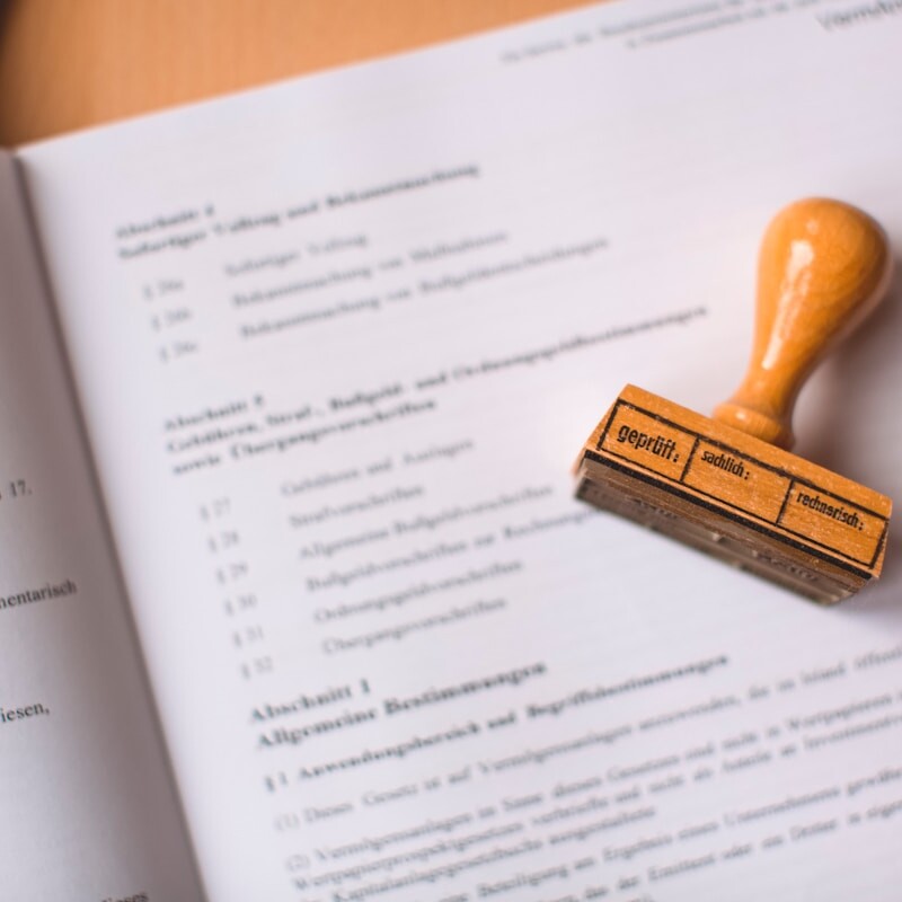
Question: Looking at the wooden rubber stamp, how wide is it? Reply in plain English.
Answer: The wooden rubber stamp has a width of 0.054 m.

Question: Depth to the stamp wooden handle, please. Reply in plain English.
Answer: From the lens, the stamp wooden handle is about 0.257 m away.

